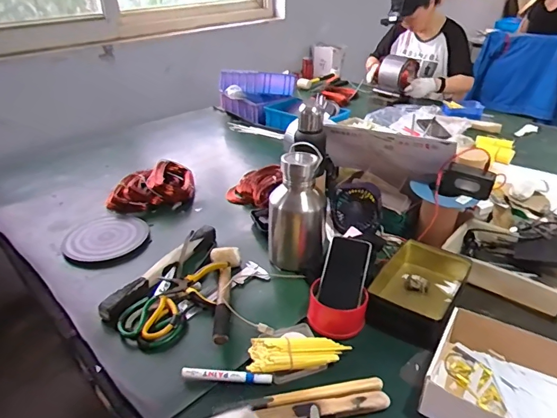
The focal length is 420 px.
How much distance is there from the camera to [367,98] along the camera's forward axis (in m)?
2.067

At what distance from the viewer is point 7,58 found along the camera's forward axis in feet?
5.809

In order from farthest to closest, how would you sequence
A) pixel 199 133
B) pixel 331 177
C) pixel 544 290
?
pixel 199 133 > pixel 331 177 > pixel 544 290

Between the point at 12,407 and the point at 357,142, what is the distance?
5.802ft

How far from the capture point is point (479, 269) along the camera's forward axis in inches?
33.48

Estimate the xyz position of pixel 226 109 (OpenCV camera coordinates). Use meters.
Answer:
(-0.233, -0.443, 1.883)

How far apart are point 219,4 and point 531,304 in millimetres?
2291

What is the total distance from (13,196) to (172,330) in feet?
2.776

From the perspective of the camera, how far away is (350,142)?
40.59 inches

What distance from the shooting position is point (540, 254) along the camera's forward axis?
0.869 m

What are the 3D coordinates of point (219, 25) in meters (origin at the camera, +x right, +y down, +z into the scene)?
(-0.327, -1.010, 2.340)

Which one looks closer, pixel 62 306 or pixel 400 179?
pixel 62 306

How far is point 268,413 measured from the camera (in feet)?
2.046

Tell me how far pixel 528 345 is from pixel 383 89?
1.548 m

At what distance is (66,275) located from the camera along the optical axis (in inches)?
36.94

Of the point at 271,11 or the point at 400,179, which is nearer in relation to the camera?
the point at 400,179

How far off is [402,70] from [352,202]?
44.68 inches

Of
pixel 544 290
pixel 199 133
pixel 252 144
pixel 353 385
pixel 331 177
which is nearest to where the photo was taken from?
pixel 353 385

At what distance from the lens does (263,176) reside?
124.0cm

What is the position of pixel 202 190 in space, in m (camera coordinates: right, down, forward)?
(-0.239, -0.059, 1.330)

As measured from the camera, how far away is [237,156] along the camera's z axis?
156.7cm

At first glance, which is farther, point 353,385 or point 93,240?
point 93,240

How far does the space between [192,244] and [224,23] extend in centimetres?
184.6
